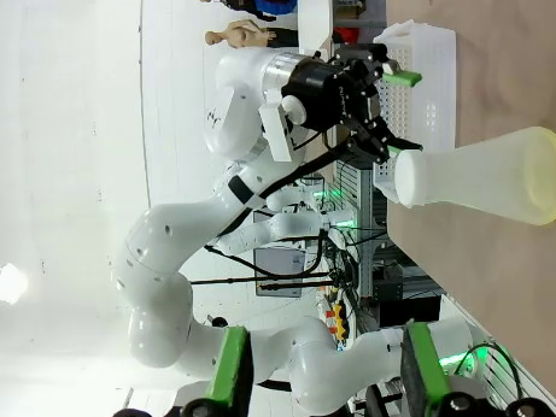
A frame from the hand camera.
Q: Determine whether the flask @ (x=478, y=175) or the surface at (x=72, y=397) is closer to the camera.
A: The flask @ (x=478, y=175)
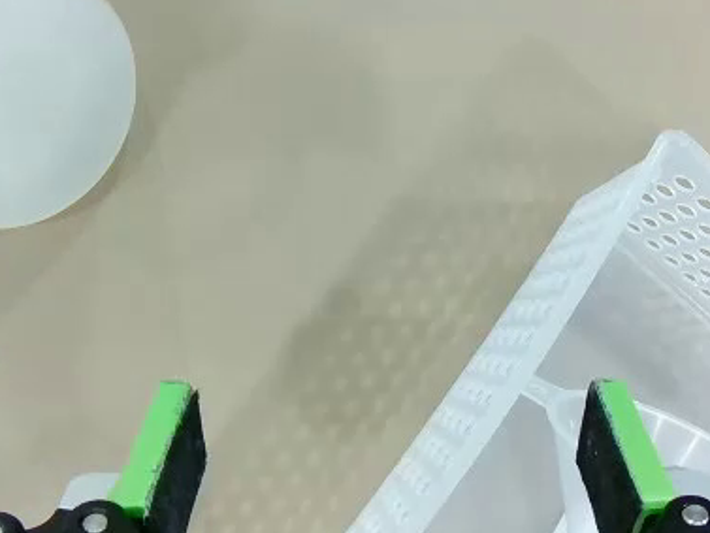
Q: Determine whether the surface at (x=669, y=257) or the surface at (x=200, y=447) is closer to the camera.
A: The surface at (x=200, y=447)
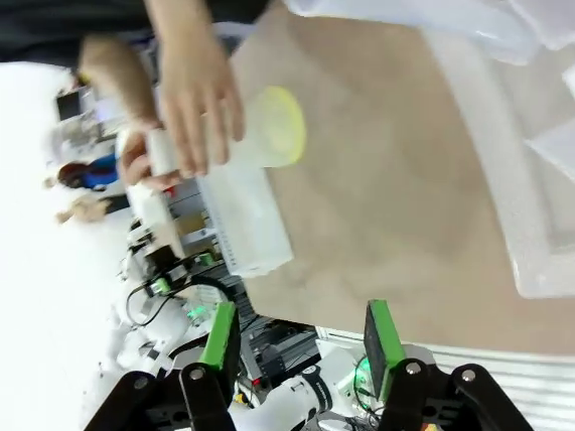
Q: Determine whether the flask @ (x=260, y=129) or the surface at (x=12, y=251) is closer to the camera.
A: The flask @ (x=260, y=129)
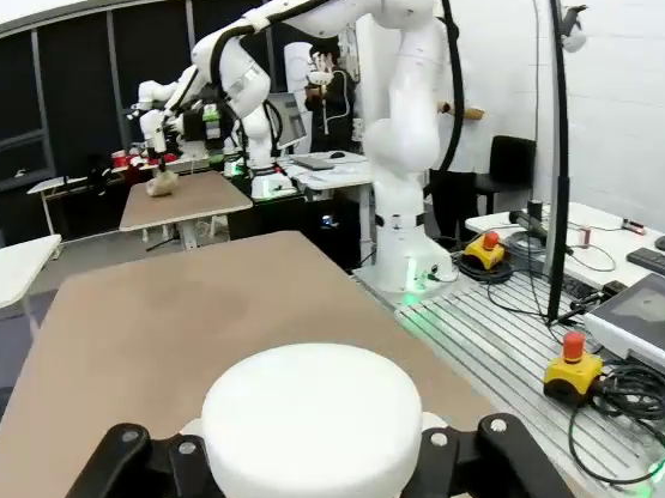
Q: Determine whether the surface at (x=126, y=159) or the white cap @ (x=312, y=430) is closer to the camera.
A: The white cap @ (x=312, y=430)
